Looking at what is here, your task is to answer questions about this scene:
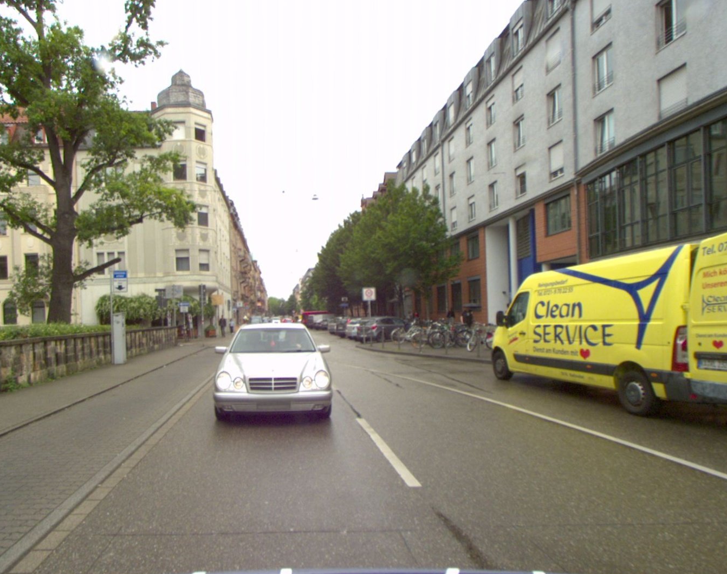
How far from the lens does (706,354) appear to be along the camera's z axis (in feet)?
22.1

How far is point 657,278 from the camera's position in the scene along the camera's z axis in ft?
25.3

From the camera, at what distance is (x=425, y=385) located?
11.9 meters

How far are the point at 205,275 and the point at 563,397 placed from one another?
33.0 metres

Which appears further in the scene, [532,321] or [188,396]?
[532,321]

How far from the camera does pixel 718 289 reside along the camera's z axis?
6650mm

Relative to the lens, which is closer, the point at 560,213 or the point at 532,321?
the point at 532,321

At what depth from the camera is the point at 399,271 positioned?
42.1 m

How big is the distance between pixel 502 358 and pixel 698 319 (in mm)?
5393

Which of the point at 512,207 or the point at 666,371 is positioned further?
the point at 512,207

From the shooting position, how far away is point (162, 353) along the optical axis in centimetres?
2110

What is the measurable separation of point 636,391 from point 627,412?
1.11 ft

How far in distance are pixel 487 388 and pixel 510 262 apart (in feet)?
81.2

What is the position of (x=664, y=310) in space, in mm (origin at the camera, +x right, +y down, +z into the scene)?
(3975, 349, 7430)

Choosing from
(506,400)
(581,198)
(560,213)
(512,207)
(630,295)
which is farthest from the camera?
(512,207)

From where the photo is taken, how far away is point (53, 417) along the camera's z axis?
7620 millimetres

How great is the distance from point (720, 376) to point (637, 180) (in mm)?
17624

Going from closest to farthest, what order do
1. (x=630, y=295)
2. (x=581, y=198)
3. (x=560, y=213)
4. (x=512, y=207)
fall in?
(x=630, y=295)
(x=581, y=198)
(x=560, y=213)
(x=512, y=207)

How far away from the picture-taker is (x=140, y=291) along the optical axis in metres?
37.8

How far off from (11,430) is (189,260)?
33.5 m

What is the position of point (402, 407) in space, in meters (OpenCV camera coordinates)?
(0.63, 2.20, 9.00)

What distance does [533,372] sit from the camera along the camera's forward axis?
10.7m

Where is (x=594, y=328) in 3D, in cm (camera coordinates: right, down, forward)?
(370, 72, 885)
